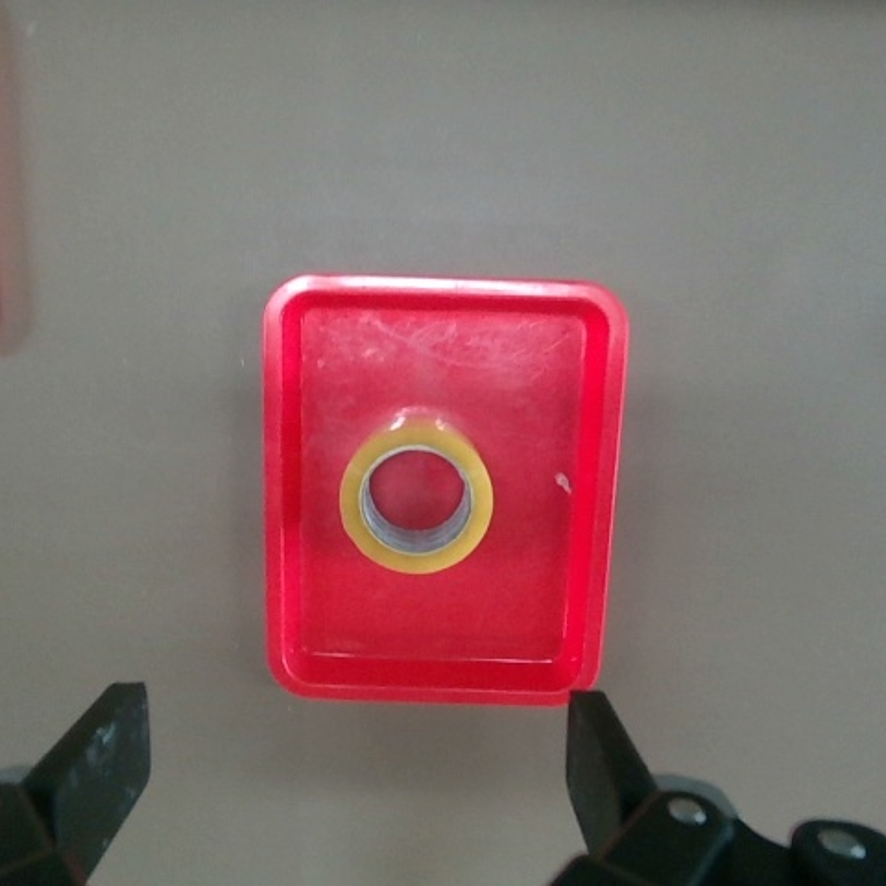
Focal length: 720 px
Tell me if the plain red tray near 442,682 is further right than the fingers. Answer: yes
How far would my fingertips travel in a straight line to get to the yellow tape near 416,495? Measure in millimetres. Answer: That's about 411mm.
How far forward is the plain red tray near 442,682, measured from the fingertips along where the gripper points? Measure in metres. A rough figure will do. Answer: 0.40m forward.
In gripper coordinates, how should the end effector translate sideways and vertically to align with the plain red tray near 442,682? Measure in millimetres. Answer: Move the gripper 40mm right and 181mm down.
